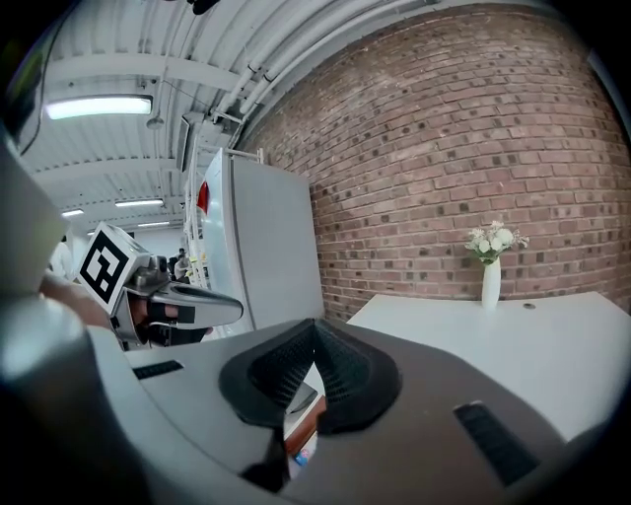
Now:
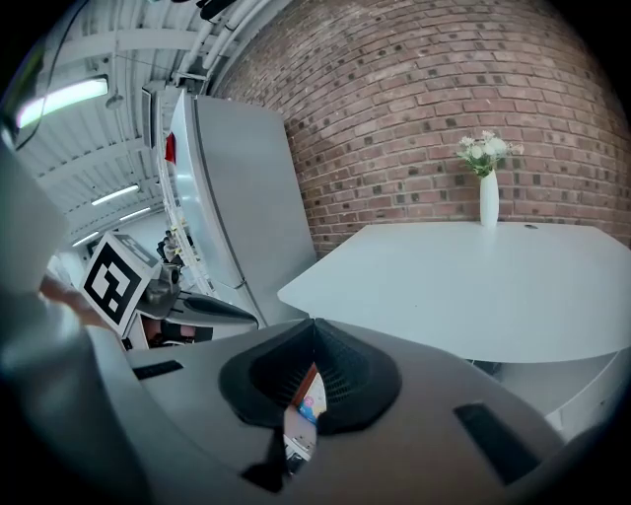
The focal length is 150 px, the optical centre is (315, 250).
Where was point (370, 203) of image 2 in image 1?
[381, 275]
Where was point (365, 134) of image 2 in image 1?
[382, 212]
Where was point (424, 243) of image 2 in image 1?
[425, 328]
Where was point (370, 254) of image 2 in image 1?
hidden
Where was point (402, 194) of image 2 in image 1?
[412, 272]
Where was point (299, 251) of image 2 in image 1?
[311, 307]
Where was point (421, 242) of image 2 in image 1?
[423, 327]
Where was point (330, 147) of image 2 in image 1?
[349, 218]
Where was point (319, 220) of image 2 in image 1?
[332, 281]
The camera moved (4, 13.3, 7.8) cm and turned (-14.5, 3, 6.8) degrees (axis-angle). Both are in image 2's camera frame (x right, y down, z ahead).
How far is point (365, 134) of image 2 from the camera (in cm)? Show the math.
Match in image 1: (382, 212)
Lens distortion: too large to triangulate
Depth by eye ≈ 58.3 cm
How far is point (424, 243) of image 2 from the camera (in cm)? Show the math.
Match in image 1: (425, 328)
Lens distortion: too large to triangulate
Depth by eye ≈ 40.9 cm
